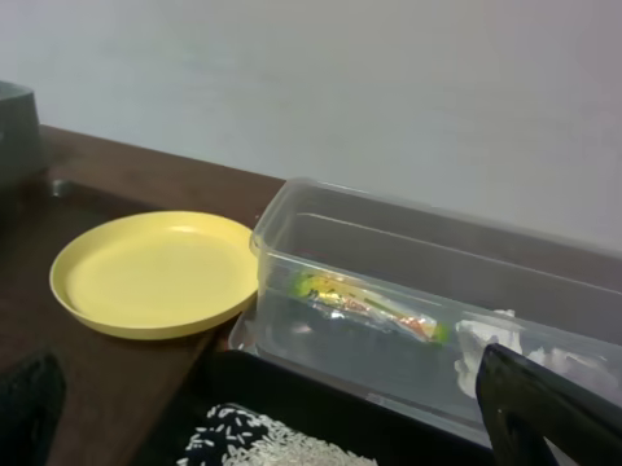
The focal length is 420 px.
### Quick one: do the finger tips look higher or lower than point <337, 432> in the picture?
higher

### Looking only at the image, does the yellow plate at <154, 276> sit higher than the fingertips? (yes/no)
yes

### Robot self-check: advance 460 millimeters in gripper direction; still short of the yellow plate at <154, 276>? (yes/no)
no

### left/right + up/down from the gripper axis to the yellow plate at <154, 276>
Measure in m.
0.100 meters to the left, 0.126 meters down

